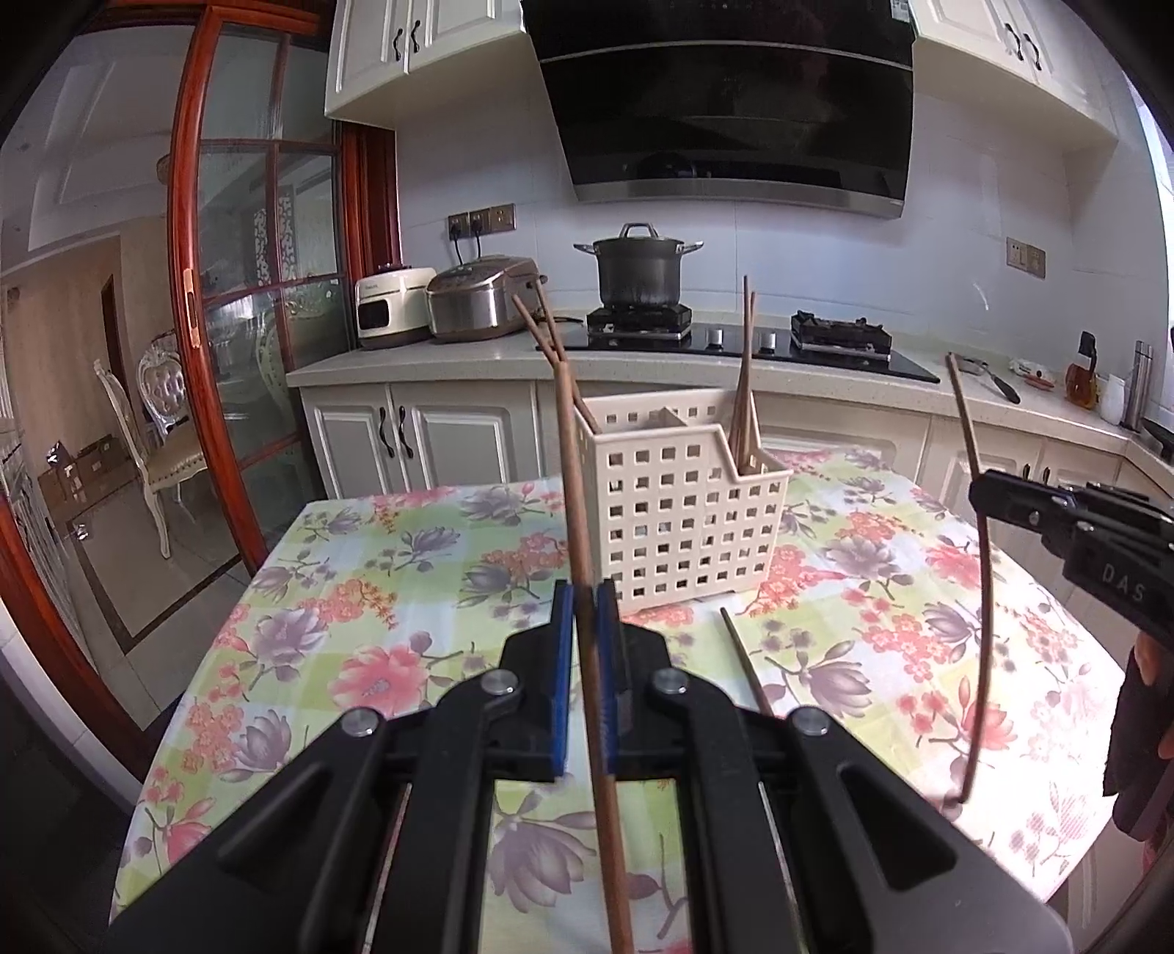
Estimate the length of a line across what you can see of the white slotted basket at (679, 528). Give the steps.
Physical size ≈ 16.2 cm
Opposite edges: (675, 391), (702, 596)
Apparent size = sqrt((702 - 675)^2 + (596 - 391)^2) = 207 px
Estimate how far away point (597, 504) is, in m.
0.28
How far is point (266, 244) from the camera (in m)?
1.01
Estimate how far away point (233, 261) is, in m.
0.91
